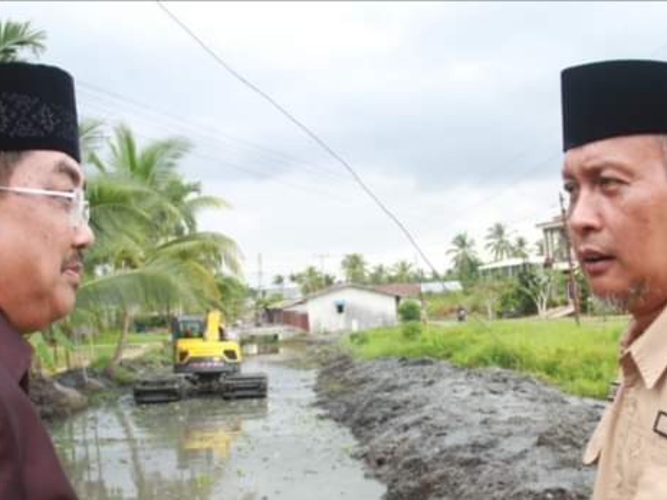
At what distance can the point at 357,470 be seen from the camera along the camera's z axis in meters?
10.1

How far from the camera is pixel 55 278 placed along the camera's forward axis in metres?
1.55

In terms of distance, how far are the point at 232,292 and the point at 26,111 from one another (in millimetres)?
32475

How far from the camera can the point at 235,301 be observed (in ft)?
126

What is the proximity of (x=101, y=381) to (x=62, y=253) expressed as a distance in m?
20.7

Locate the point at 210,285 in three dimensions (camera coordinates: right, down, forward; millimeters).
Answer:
(-3292, 943, 21298)

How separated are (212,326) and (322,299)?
33.6 meters

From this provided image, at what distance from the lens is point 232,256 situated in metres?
23.6

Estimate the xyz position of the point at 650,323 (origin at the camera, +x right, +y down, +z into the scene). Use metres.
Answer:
(0.68, 0.16, 1.72)

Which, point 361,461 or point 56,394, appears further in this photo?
point 56,394

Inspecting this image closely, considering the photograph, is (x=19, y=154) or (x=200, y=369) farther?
(x=200, y=369)

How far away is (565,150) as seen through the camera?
6.08 feet

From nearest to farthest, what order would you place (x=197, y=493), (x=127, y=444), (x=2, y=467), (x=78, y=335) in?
1. (x=2, y=467)
2. (x=197, y=493)
3. (x=127, y=444)
4. (x=78, y=335)

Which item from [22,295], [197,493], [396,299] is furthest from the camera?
[396,299]

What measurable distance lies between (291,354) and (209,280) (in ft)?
46.3

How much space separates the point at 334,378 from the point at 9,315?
21.4m

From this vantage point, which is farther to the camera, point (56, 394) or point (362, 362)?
point (362, 362)

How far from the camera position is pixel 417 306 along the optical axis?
46.7 meters

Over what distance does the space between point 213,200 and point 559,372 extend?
43.7 ft

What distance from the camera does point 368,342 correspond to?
3128 cm

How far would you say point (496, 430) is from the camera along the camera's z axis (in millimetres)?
9478

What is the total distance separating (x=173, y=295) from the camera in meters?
17.7

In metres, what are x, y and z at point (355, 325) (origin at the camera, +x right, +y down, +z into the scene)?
(1.43, 4.85, 51.32)
